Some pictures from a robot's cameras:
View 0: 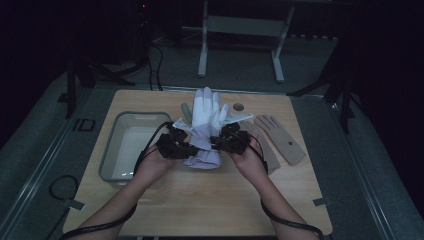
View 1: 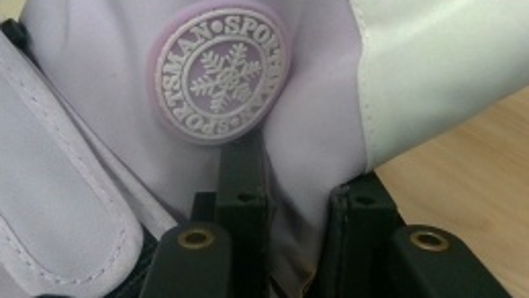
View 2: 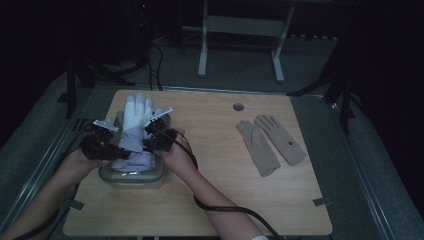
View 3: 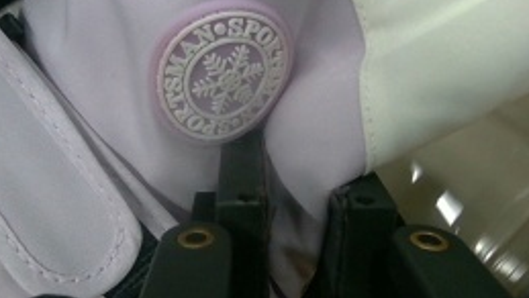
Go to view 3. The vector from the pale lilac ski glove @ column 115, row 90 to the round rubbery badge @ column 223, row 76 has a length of 0.019 meters.
